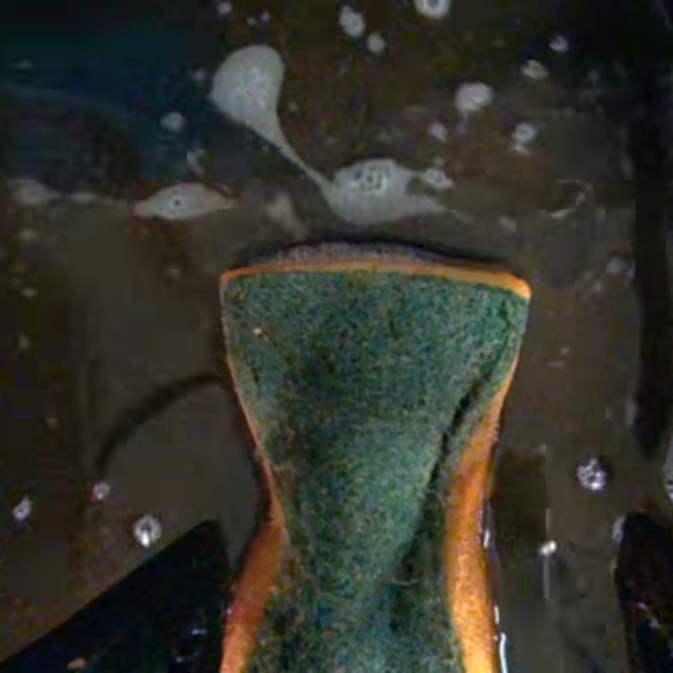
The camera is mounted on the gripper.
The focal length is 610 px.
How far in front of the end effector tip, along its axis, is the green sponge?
0.014m.
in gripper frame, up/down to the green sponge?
Up: 0.031m.
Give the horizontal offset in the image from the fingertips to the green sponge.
Left: 0.007m.
